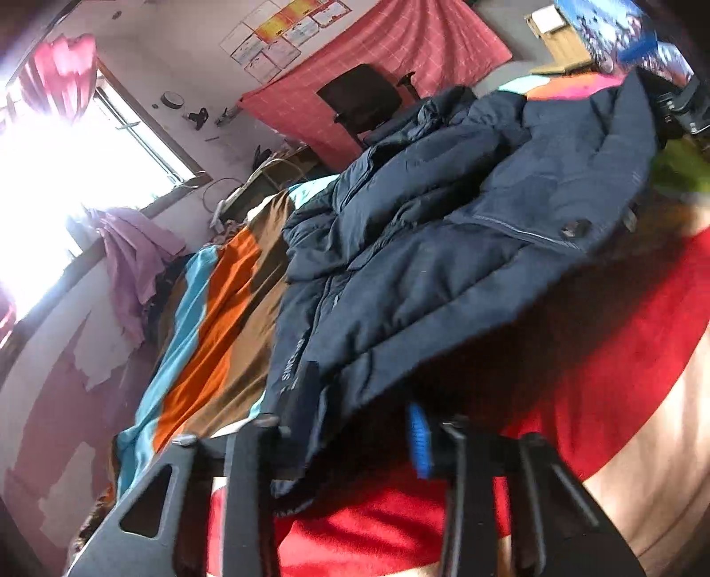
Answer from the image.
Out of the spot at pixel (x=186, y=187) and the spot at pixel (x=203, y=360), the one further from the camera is the spot at pixel (x=186, y=187).
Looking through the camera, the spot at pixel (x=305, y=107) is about 64 inches away.
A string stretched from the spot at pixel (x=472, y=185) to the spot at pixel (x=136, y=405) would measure 37 inches.
